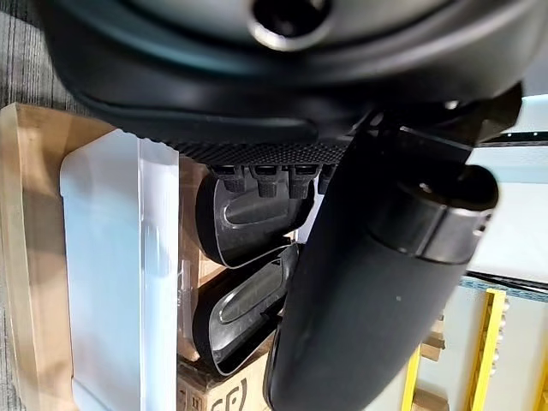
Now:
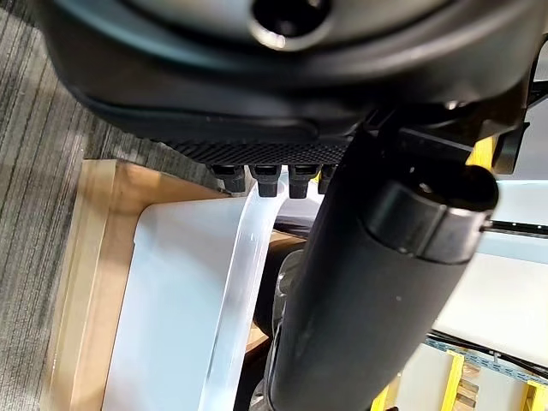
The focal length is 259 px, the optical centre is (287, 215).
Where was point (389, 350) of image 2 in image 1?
on the gripper
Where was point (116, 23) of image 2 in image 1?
on the gripper
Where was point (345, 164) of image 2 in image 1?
on the gripper
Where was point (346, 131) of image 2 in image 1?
on the gripper
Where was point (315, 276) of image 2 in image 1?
on the gripper
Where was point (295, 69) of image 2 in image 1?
on the gripper
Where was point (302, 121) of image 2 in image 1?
on the gripper
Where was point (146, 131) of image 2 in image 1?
on the gripper
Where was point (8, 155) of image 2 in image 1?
out of view
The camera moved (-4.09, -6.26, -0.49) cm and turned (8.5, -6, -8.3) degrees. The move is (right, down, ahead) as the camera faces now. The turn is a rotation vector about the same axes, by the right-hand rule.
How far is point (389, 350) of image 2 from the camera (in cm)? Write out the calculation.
Match in image 1: it moves with the camera, so can't triangulate
Depth ≈ 8.0 cm
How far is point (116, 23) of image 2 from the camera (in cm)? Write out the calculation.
Match in image 1: it moves with the camera, so can't triangulate
Depth ≈ 4.3 cm
